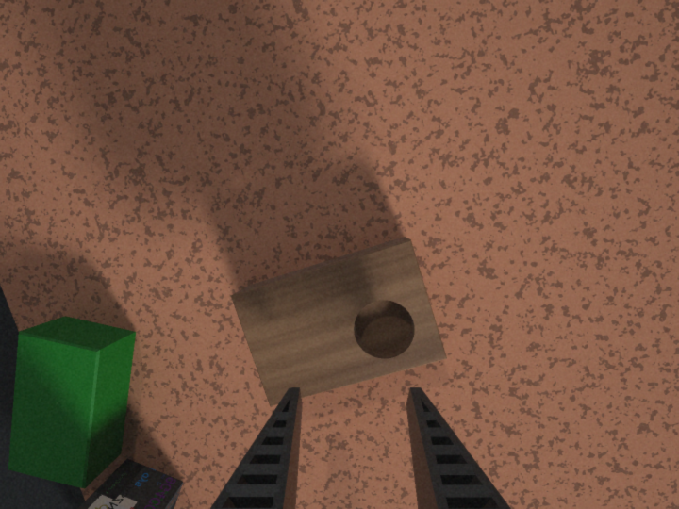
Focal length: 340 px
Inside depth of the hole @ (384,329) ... 0.4 in
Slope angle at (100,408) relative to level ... 90 deg
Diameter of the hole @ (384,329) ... 1.0 in
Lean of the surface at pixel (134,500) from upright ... 0 deg
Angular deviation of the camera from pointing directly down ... 8 deg
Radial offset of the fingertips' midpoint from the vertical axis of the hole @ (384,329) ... 0.9 in
